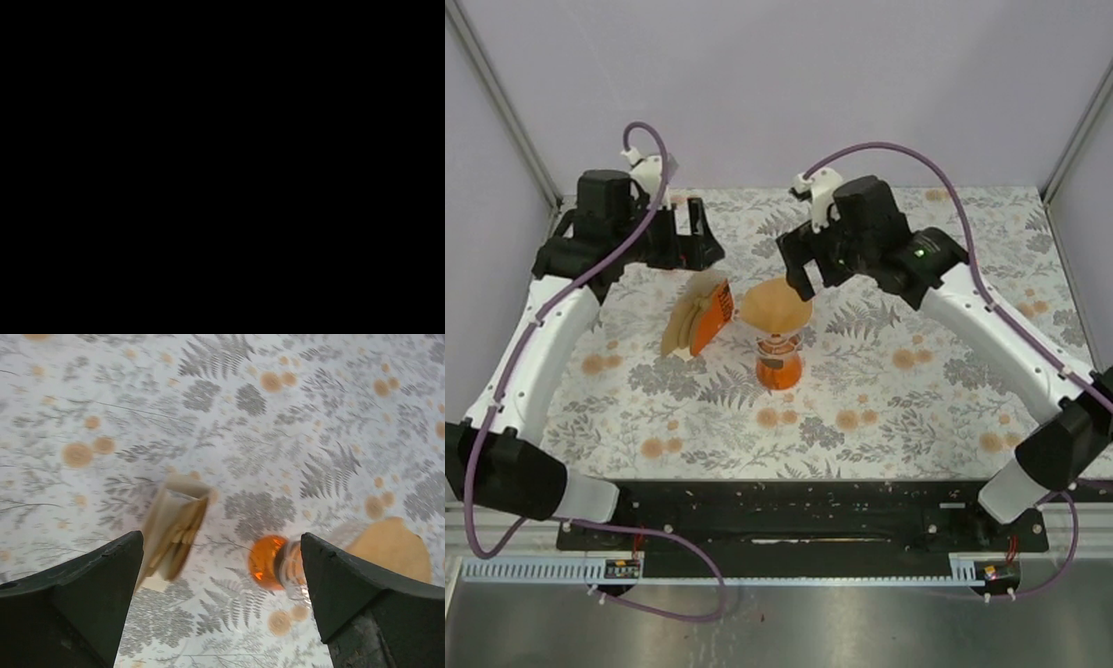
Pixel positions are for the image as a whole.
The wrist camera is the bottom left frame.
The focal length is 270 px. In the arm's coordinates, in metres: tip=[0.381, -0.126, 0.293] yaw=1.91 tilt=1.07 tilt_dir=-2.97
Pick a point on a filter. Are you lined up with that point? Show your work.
Filter: at (389, 546)
Spot straight below the gripper: (177, 545)
Error right in the image: about 0.176 m
Error up in the image: about -0.001 m
Image right, in the arm's axes = (cos(yaw), sin(yaw)) = (cos(1.91), sin(1.91)) = (-0.333, 0.943)
Image up, in the arm's axes = (-sin(yaw), cos(yaw)) = (-0.943, -0.333)
Move = error right * image right + error up * image up = 0.176 * (-0.333, 0.943) + (-0.001) * (-0.943, -0.333) = (-0.058, 0.166) m
Target = tip + move = (0.381, -0.126) + (-0.058, 0.166) = (0.323, 0.040) m
Distance to move = sqrt((-0.058)^2 + 0.166^2) = 0.176 m
Lined up (within 0.02 m)? 0.176 >= 0.02, so no
